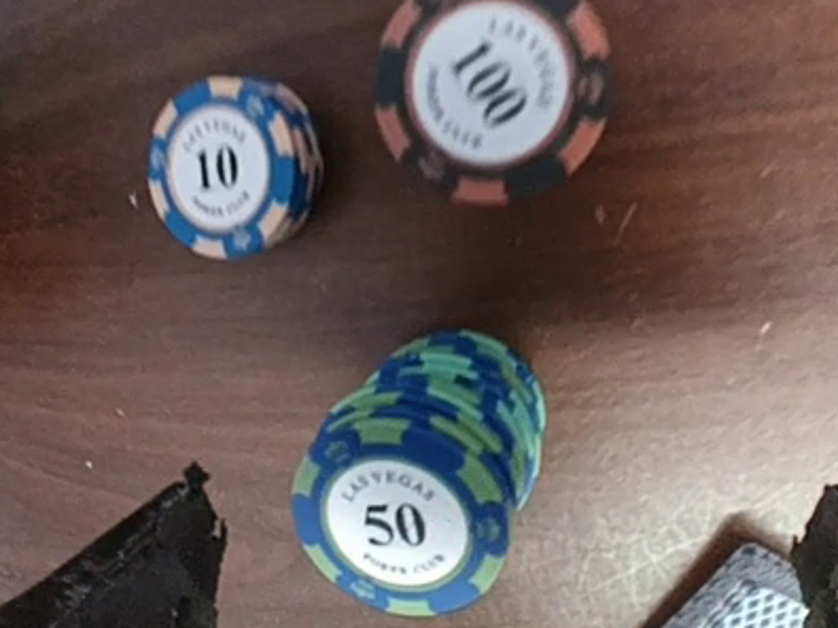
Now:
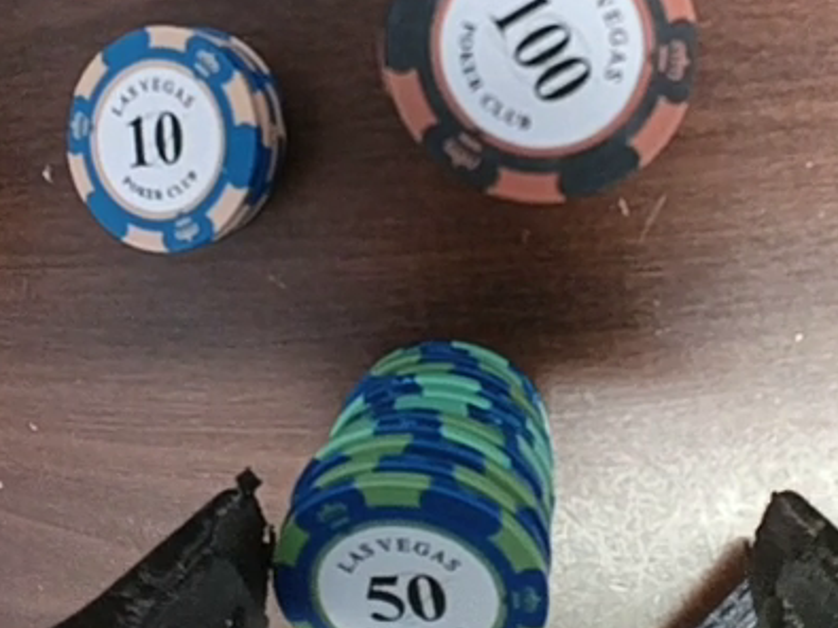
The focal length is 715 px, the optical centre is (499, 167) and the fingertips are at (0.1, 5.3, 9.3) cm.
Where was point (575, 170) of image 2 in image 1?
[518, 177]
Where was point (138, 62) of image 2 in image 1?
[202, 106]
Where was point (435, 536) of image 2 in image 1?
[414, 469]
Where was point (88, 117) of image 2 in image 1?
[163, 152]
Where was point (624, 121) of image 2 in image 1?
[554, 138]
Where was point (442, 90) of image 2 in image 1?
[414, 120]
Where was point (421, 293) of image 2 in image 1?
[433, 291]
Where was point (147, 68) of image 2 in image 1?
[209, 111]
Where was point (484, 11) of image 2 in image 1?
[444, 58]
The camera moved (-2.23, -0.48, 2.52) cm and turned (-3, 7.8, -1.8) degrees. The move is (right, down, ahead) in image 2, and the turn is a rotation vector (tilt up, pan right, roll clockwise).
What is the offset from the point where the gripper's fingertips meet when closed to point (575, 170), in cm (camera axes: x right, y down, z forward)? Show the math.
Match in image 1: (518, 177)
Lens distortion: small
With the camera's turn undone = (518, 177) rotated by (3, -7.8, 1.8) degrees = (421, 139)
Parallax in x = 421 - 575 = -154 px
Pixels from centre = 421 - 499 = -78 px
Depth = (focal length × move right - pixels from centre × move ahead) / parallax = (715 × (-2.23) - (-78) × 2.52) / (-154) = (-1594.45 - (-196.56)) / (-154) = -1397.89 / (-154) = 9.1 cm
Right of the camera = (x - centre x) × depth / focal length = (575 - 499) × 9.1 / 715 = 1.0 cm
Down from the camera = (y - centre y) × depth / focal length = (170 - 167) × 9.1 / 715 = 0.0 cm
From the fingertips = (right, down, depth) - fingertips = (1.0, 0.0, 9.1) - (0.1, 5.3, 9.3) = (0.9, -5.3, -0.2) cm
Is that point where the fingertips would close? no
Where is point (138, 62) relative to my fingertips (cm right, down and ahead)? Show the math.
Match in image 1: (202, 106)
Lens distortion: too large to triangulate
Depth ≈ 11.4 cm
Right of the camera ≈ -6.4 cm
Down from the camera ≈ -1.8 cm
From the fingertips = (right, down, depth) - fingertips = (-6.4, -1.8, 11.4) - (0.1, 5.3, 9.3) = (-6.5, -7.1, 2.1) cm
Is that point where the fingertips would close? no
